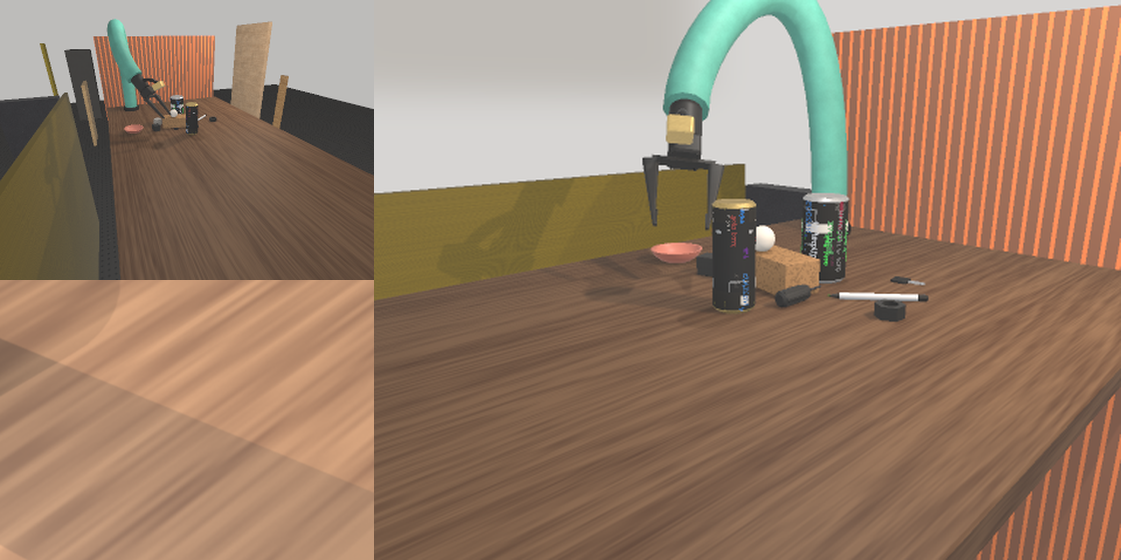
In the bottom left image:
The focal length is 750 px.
[request] Depth reading at the spot at (307,328)? I need it in inches.
[reply] 10 inches.
[request] is the spot at (341,311) behind the spot at (335,529) depth-wise
Yes or no?
[reply] Yes.
[request] distance the spot at (307,328) and the spot at (292,484)
I need it in inches.
[reply] 2 inches.
[request] How far away from the viewer does the spot at (243,323) sit? I need it in inches.
[reply] 10 inches.
[request] The spot at (269,382) is how far from the camera? I need it in inches.
[reply] 9 inches.
